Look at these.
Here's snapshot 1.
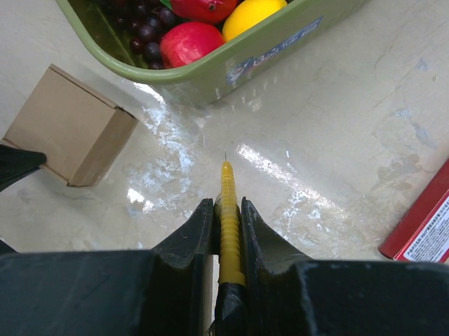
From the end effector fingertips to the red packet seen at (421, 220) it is 0.290 m.
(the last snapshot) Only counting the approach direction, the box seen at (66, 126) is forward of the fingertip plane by 0.166 m.
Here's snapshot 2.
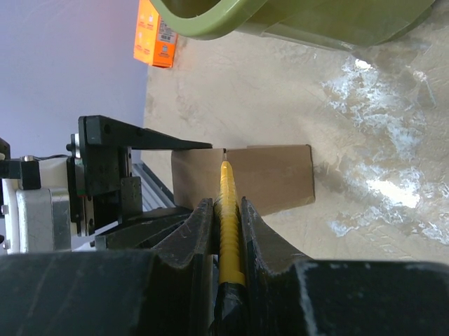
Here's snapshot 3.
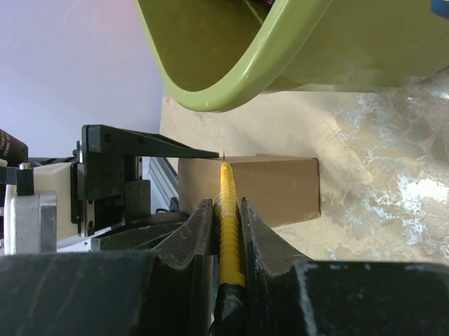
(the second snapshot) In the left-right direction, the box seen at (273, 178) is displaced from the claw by 0.042 m right.
